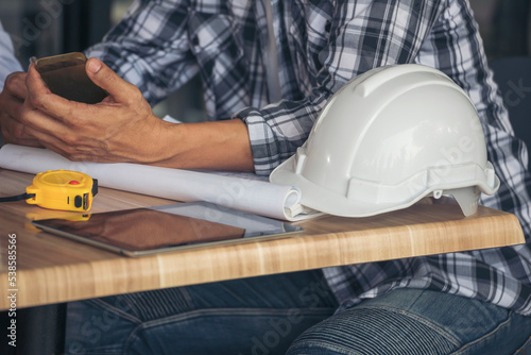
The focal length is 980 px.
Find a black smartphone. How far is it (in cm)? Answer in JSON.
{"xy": [69, 78], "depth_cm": 116.3}
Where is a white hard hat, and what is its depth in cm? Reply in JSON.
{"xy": [391, 147], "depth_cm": 104.6}
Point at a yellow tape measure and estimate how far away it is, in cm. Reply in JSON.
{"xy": [63, 190], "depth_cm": 104.6}
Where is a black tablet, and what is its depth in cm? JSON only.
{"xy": [166, 227], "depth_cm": 96.5}
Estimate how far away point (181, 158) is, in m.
1.215
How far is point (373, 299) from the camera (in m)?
1.265
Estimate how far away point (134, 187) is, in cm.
114.5
